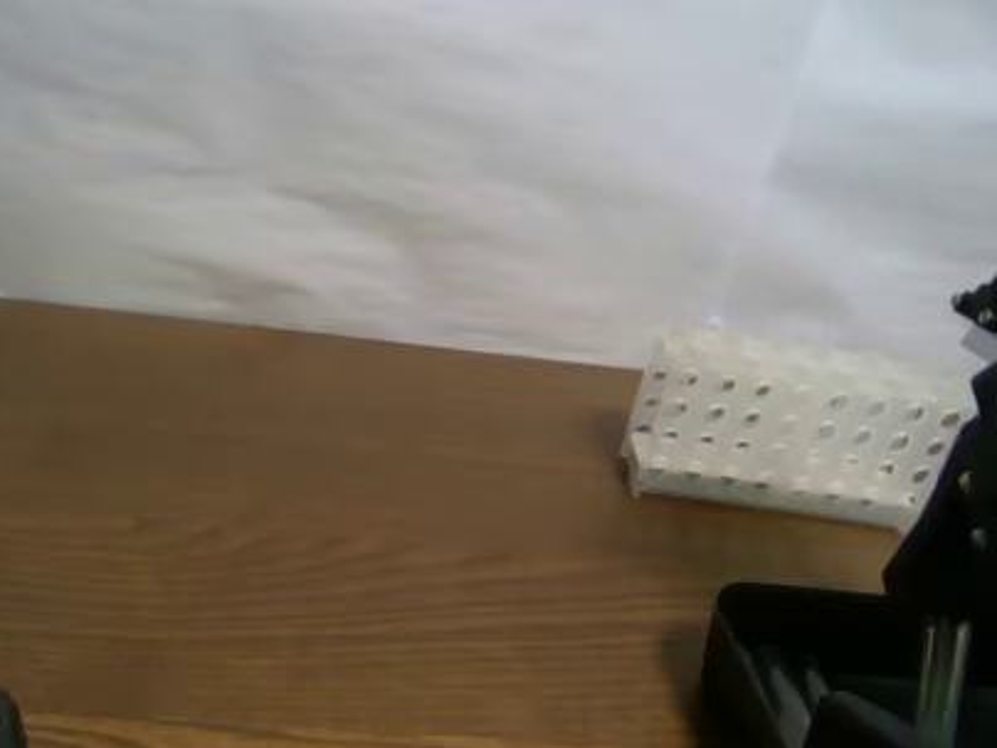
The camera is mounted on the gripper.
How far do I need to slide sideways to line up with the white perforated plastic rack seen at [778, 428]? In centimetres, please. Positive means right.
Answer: +20.6
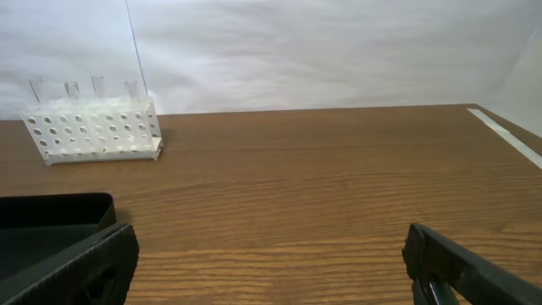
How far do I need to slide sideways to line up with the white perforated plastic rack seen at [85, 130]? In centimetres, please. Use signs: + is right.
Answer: -30.0
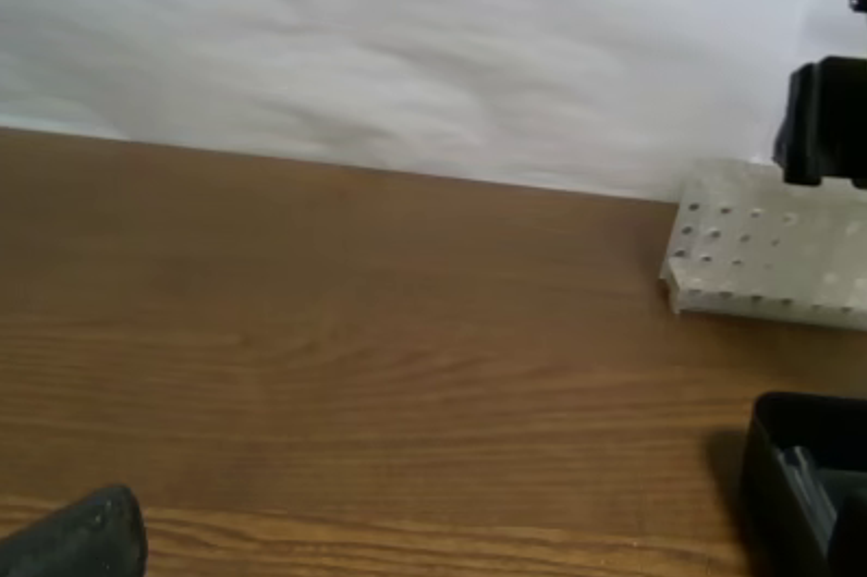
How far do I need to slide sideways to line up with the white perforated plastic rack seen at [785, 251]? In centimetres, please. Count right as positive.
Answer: +18.9
